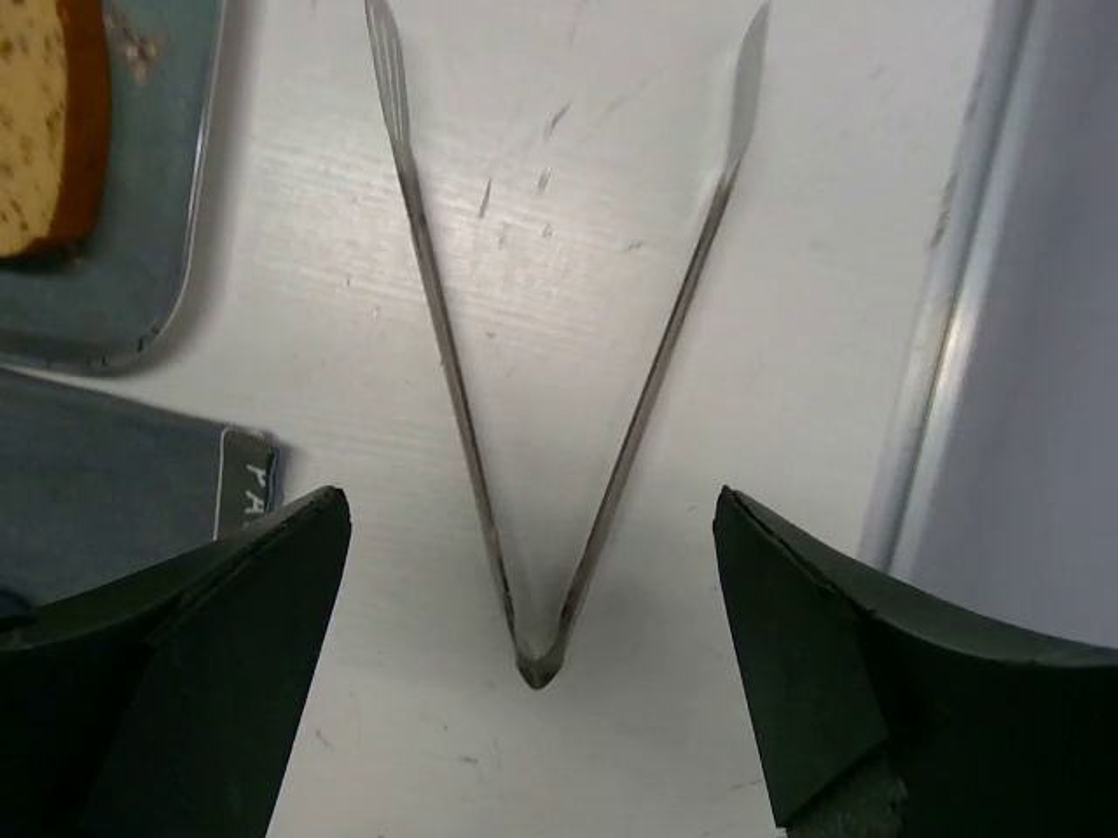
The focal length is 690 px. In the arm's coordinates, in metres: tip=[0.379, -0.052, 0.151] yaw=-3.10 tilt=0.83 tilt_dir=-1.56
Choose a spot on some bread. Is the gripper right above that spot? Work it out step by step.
Bread: at (56, 96)
Going straight down, the gripper lands at: (532, 448)
Gap right in the image: about -0.170 m
Gap up in the image: about 0.126 m
Image right, in the arm's axes = (cos(yaw), sin(yaw)) = (cos(-3.10), sin(-3.10)) = (-0.999, -0.042)
Image up, in the arm's axes = (-sin(yaw), cos(yaw)) = (0.042, -0.999)
Move = gap right * image right + gap up * image up = -0.170 * (-0.999, -0.042) + 0.126 * (0.042, -0.999) = (0.175, -0.119) m
Target = tip + move = (0.379, -0.052) + (0.175, -0.119) = (0.554, -0.171) m
Length of the move = sqrt(0.175^2 + (-0.119)^2) = 0.212 m
Lined up (within 0.02 m)? 0.212 >= 0.02, so no
